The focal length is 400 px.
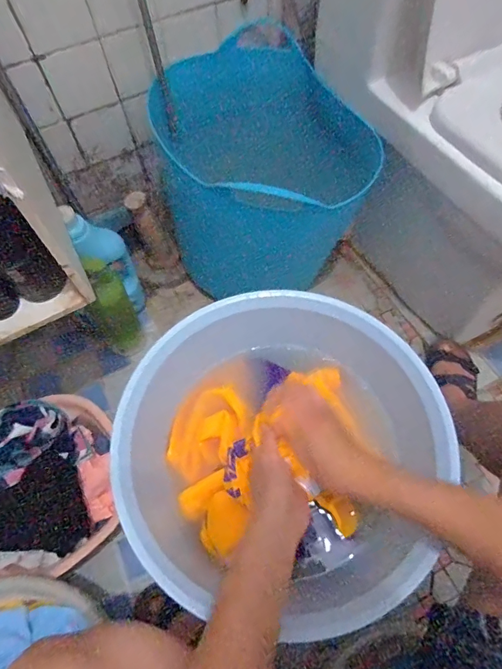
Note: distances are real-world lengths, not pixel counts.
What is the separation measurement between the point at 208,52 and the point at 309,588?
92.6cm

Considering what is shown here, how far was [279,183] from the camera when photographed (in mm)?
974

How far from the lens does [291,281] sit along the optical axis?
1.045 metres

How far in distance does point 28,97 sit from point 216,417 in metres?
0.661

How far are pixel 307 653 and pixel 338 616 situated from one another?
4.6 centimetres

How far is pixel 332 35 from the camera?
27.16 inches

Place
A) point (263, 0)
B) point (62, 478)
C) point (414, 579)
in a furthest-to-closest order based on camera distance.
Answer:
point (263, 0) → point (62, 478) → point (414, 579)

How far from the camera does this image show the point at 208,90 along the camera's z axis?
33.37 inches

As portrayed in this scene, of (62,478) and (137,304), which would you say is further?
(137,304)

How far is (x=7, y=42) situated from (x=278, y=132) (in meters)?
0.538

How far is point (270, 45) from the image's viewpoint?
32.18 inches

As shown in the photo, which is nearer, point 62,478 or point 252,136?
point 62,478

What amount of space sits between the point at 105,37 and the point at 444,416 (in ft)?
2.729

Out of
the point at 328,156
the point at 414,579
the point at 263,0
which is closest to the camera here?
the point at 414,579

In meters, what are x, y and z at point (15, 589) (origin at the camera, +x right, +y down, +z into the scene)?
(-0.364, 0.395, 0.620)

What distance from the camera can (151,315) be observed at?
904 mm

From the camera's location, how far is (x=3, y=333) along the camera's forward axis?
536 mm

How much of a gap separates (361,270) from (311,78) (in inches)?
16.97

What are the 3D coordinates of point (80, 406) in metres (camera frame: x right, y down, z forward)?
(-0.314, 0.132, 0.736)

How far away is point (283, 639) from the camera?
0.383 metres

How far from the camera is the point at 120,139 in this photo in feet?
2.855

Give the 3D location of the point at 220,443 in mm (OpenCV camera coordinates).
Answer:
(-44, 156, 574)

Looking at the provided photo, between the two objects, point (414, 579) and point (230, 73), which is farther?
point (230, 73)
